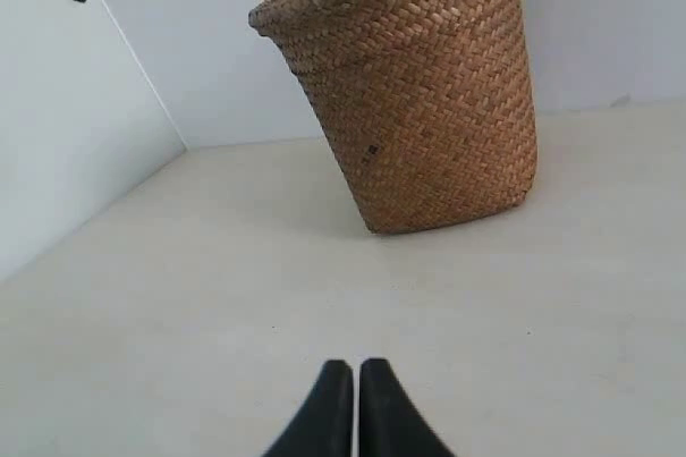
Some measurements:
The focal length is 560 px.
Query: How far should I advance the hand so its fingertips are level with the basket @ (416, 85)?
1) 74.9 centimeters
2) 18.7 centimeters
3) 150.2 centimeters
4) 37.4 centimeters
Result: 4) 37.4 centimeters
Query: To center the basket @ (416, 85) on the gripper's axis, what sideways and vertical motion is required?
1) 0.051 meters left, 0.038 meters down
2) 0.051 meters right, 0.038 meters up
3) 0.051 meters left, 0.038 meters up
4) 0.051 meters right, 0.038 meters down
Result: 2) 0.051 meters right, 0.038 meters up
